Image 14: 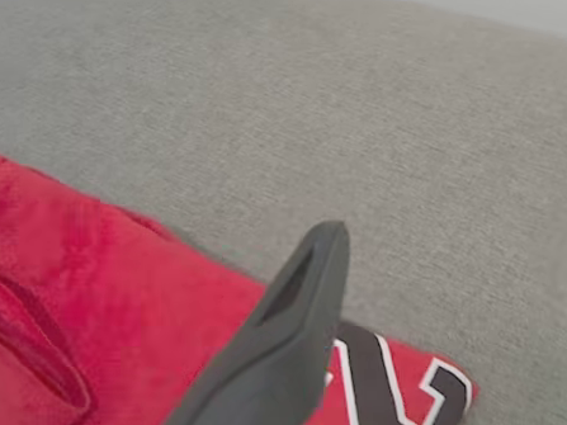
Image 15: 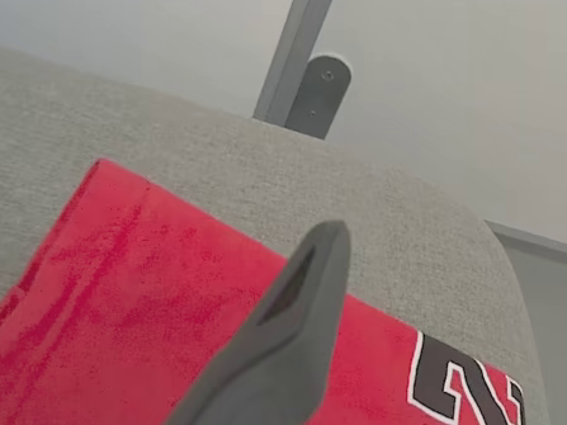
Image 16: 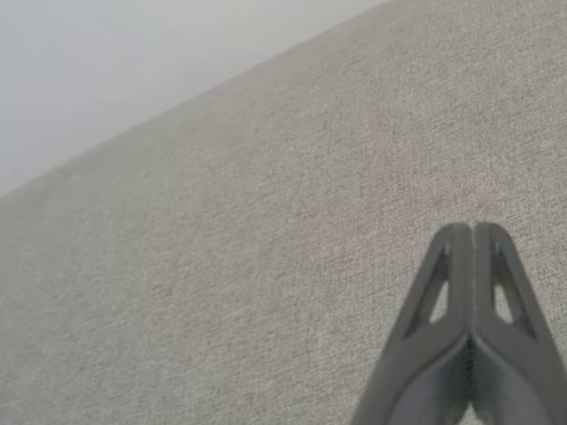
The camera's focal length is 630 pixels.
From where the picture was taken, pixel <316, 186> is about 289 millimetres away.
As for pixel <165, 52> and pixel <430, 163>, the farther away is pixel <165, 52>.
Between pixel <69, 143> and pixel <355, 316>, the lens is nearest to pixel <355, 316>.
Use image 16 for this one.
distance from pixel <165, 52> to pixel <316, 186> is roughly 400 millimetres
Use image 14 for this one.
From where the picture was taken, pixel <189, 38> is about 438 millimetres away.
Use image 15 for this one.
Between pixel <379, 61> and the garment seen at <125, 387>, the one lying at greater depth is pixel <379, 61>.
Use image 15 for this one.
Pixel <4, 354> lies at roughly 226 millimetres from the camera.
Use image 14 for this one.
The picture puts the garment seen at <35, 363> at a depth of 242 millimetres.
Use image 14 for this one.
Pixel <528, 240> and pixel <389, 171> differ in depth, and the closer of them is pixel <528, 240>.
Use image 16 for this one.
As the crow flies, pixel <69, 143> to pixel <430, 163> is 532 millimetres.
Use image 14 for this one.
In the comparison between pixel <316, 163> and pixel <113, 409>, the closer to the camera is pixel <113, 409>.
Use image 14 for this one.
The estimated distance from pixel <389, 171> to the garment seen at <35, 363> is 165 millimetres.
